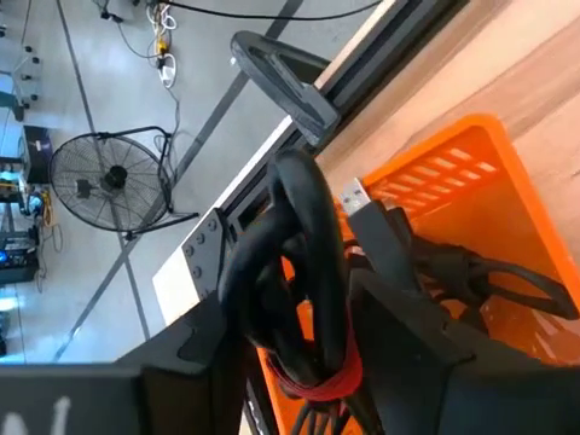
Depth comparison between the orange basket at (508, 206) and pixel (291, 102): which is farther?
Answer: pixel (291, 102)
